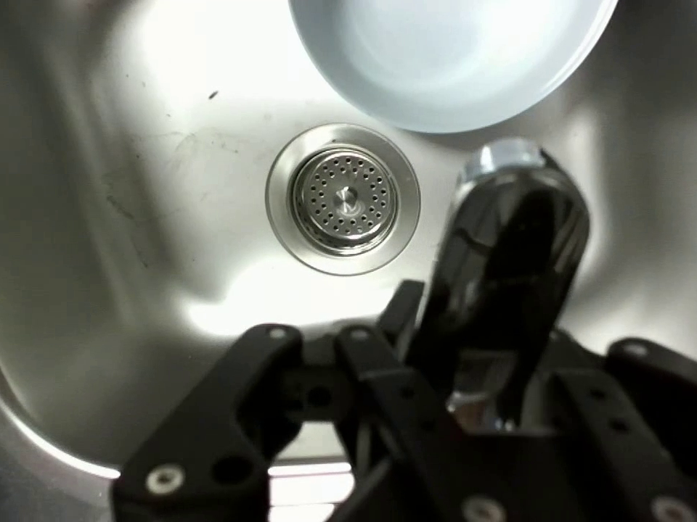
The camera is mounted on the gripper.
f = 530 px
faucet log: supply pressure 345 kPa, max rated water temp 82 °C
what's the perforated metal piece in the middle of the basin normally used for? Catching food scraps while water drains.
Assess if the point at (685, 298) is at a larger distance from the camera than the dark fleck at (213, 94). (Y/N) N.
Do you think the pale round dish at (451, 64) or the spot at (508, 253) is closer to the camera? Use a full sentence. From the camera's viewpoint, the closer of the pale round dish at (451, 64) and the spot at (508, 253) is the spot at (508, 253).
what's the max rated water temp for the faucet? The faucet's max rated water temperature is 82 °C.
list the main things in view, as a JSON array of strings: ["sink", "drain strainer", "bowl", "faucet", "gripper"]
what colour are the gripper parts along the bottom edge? The gripper parts are black.
